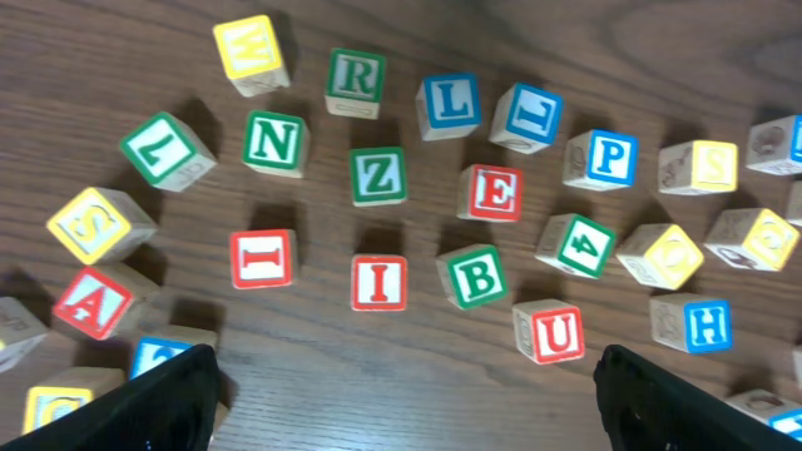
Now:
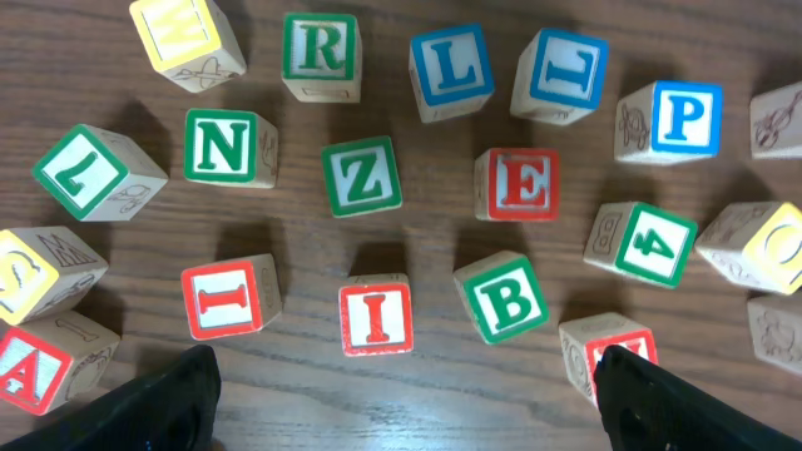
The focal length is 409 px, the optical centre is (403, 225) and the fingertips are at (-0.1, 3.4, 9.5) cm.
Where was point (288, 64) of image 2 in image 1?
[332, 85]
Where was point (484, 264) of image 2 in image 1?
[462, 251]
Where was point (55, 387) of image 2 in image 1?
[116, 318]
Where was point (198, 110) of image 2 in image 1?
[258, 111]
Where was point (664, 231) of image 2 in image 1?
[592, 236]
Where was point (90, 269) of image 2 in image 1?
[147, 228]
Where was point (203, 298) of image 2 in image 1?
[246, 256]
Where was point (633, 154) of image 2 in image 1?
[575, 180]
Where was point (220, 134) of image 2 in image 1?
[274, 131]
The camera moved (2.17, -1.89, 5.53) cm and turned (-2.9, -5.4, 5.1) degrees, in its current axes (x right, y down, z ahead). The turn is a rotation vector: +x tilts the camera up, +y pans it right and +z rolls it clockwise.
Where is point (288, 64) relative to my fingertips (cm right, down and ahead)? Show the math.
Same point in image 1: (332, 85)
Lens distortion: small
Without the rotation = (332, 85) rotated by (2.9, 5.4, -5.1) degrees = (357, 69)
Parallax in x = 357 − 288 = 69 px
Pixels from centre = 357 − 403 = -46 px
Depth = (focal length × move right − pixels from centre × move ahead) ÷ parallax = (409 × 2.17 − (-46) × 5.53) ÷ 69 = (887.53 − (-254.38)) ÷ 69 = 1141.91 ÷ 69 = 16.5 cm
Right of the camera = (x − centre x) × depth ÷ focal length = (288 − 403) × 16.5 ÷ 409 = -4.6 cm
Down from the camera = (y − centre y) × depth ÷ focal length = (64 − 225) × 16.5 ÷ 409 = -6.5 cm
Offset = (right, down, depth) − fingertips = (-4.6, -6.5, 16.5) − (-0.1, 3.4, 9.5) = (-4.5, -9.9, 7.0) cm
Is that point where the fingertips would close? no
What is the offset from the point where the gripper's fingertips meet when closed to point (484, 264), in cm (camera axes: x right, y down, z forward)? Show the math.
Same point in image 1: (462, 251)
Lens distortion: small
Without the rotation = (462, 251) rotated by (2.9, 5.4, -5.1) degrees = (503, 223)
Parallax in y = 223 − 264 = -41 px
Pixels from centre = 223 − 225 = -2 px
Depth = (focal length × move down − pixels from centre × move ahead) ÷ parallax = (409 × (-1.89) − (-2) × 5.53) ÷ (-41) = (-773.01 − (-11.06)) ÷ (-41) = -761.95 ÷ (-41) = 18.6 cm
Right of the camera = (x − centre x) × depth ÷ focal length = (484 − 403) × 18.6 ÷ 409 = 3.7 cm
Down from the camera = (y − centre y) × depth ÷ focal length = (264 − 225) × 18.6 ÷ 409 = 1.8 cm
Offset = (right, down, depth) − fingertips = (3.7, 1.8, 18.6) − (-0.1, 3.4, 9.5) = (3.8, -1.6, 9.1) cm
Is that point where the fingertips would close? no
